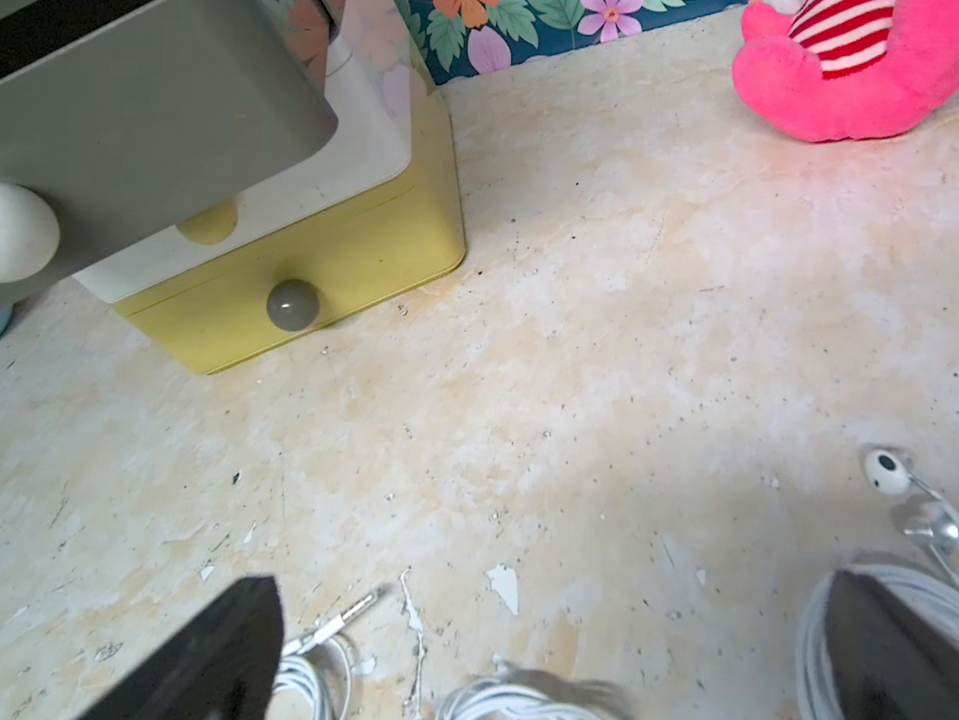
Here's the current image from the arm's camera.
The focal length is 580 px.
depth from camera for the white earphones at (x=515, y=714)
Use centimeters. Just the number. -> 20.3
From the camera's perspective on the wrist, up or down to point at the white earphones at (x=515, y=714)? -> down
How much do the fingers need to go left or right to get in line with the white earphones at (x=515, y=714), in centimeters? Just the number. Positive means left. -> 0.9
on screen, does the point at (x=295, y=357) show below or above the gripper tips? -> above
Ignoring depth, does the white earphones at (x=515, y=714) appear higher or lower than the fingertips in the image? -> lower
